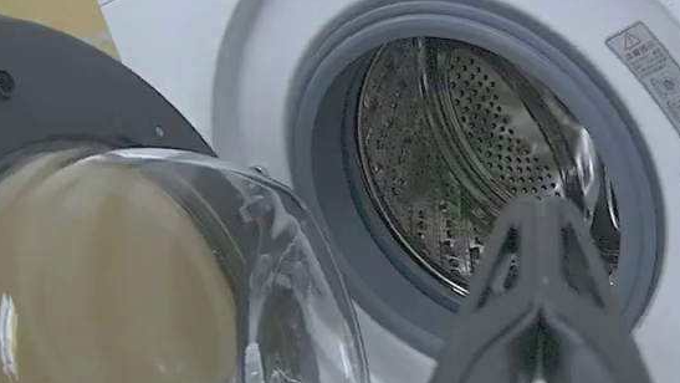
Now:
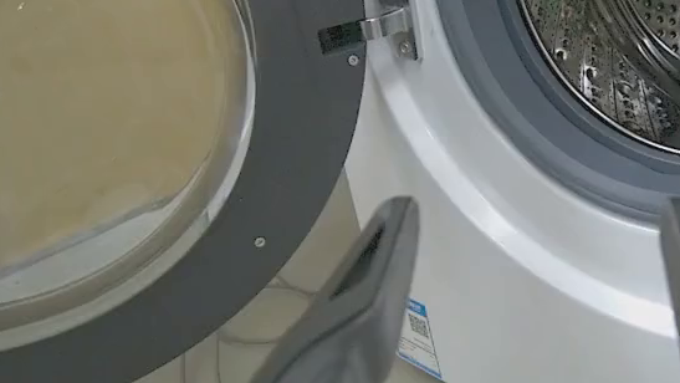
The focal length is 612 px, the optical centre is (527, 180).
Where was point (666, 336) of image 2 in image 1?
out of view
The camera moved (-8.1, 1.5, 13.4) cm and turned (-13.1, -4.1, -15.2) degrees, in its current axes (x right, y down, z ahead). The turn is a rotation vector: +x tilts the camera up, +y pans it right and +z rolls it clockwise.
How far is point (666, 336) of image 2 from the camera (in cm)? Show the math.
In image 1: out of view, so can't triangulate
Depth ≈ 44.2 cm
